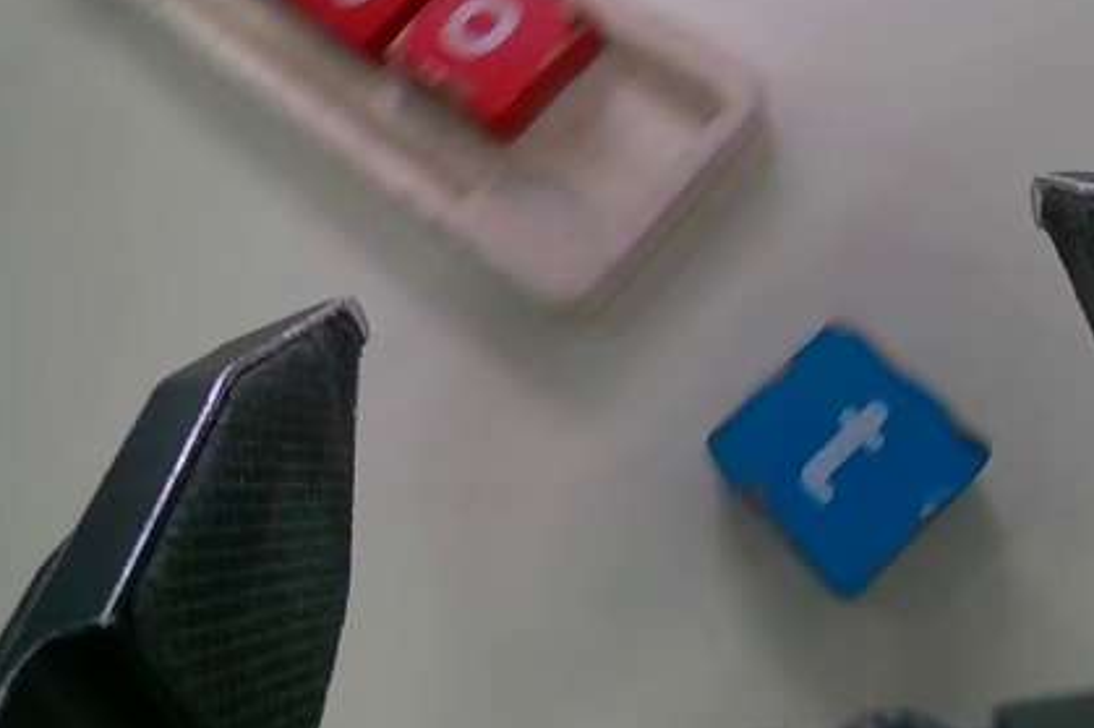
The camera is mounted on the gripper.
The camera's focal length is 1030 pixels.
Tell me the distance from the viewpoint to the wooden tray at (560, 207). 18.9 cm.
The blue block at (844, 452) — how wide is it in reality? 2.9 cm.
